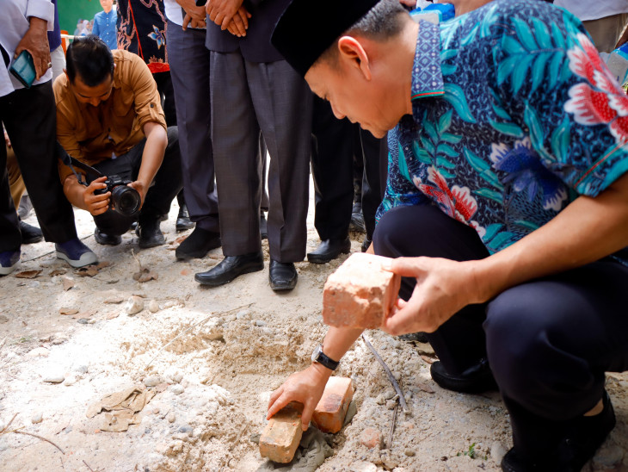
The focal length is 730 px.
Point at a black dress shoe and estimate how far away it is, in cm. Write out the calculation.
Position in the image: (230, 269)
Opposite edges: (196, 281), (263, 257)
Span in pixels = sqrt((263 - 196)**2 + (281 - 257)**2) = 71 px
Actual span ~ 27.0 cm
Distance from the camera = focal length * actual span / span in pixels = 730 * 27.0 / 71 = 277.6 cm
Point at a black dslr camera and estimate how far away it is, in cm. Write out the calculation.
Position in the image: (121, 195)
Opposite edges: (106, 180), (137, 212)
Span in pixels = sqrt((137 - 106)**2 + (212 - 180)**2) = 45 px
Actual span ~ 17.6 cm
Distance from the camera = focal length * actual span / span in pixels = 730 * 17.6 / 45 = 285.5 cm
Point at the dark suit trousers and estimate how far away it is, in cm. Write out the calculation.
Position in the image: (193, 123)
Opposite edges: (180, 27), (207, 230)
Span in pixels = sqrt((207 - 180)**2 + (230 - 27)**2) = 205 px
Actual span ~ 80.3 cm
Distance from the camera = focal length * actual span / span in pixels = 730 * 80.3 / 205 = 285.9 cm
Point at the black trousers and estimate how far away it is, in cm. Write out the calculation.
Position in the image: (341, 171)
Opposite edges: (325, 101), (346, 235)
Span in pixels = sqrt((346 - 325)**2 + (235 - 101)**2) = 136 px
Actual span ~ 53.0 cm
Distance from the camera = focal length * actual span / span in pixels = 730 * 53.0 / 136 = 284.5 cm
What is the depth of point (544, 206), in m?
1.653
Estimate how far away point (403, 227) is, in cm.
188.2
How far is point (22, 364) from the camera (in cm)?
232.5
